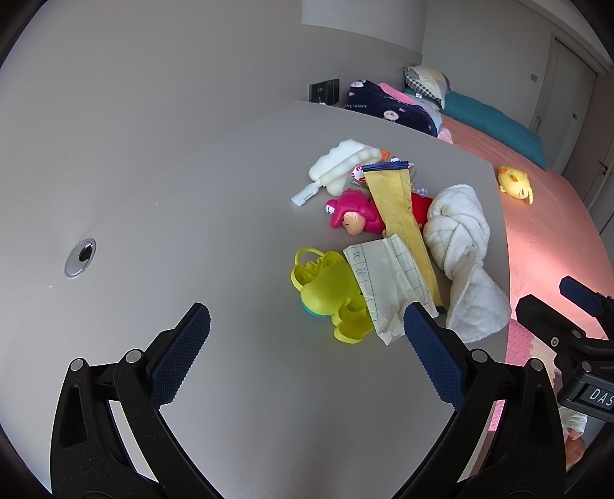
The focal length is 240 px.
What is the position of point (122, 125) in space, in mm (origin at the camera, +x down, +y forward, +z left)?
(-160, 212, 248)

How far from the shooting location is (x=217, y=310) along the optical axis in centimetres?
17.3

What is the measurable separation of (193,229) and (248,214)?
0.061 m

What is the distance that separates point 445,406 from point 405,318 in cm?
10.2

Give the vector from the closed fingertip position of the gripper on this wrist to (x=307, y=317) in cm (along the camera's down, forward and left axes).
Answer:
(2.0, 4.3, 0.0)

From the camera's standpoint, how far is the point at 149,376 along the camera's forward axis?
0.177ft

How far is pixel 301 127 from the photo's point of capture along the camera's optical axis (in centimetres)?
40.1

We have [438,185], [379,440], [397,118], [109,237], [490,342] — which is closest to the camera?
[379,440]

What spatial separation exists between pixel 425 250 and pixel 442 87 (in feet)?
6.472

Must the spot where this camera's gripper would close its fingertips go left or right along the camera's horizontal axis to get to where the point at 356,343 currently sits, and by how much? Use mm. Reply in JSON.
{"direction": "right", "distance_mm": 36}

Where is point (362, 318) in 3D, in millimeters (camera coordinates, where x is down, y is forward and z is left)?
(50, 153, -37)

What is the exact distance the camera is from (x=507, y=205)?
28.92 inches

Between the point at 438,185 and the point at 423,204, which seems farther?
the point at 438,185

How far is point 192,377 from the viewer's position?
0.136 meters

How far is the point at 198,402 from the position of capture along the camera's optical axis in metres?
0.125

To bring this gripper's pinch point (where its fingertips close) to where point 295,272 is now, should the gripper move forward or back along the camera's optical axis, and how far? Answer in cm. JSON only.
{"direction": "forward", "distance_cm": 3.1}

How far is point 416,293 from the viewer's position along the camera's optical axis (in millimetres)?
152

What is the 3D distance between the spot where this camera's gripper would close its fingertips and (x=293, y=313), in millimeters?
49

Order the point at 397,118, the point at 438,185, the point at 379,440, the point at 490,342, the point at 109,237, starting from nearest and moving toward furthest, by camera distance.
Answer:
1. the point at 379,440
2. the point at 490,342
3. the point at 109,237
4. the point at 438,185
5. the point at 397,118

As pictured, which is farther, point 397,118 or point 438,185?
point 397,118

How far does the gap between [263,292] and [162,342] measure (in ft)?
0.385

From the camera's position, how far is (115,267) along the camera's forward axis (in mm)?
191

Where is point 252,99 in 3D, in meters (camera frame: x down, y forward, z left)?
(-0.293, 0.404, 0.111)

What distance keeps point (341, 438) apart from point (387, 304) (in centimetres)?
9.7

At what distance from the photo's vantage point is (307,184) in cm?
28.0

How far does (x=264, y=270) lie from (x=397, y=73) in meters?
1.636

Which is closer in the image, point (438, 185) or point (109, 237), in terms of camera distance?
point (109, 237)
